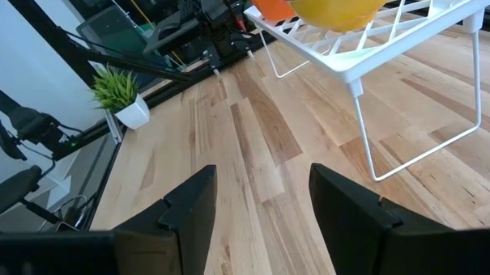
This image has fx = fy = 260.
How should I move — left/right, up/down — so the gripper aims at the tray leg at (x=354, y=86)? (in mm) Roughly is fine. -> 81 mm to the right; 14 mm up
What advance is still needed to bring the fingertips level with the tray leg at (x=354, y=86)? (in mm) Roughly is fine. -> 117 mm
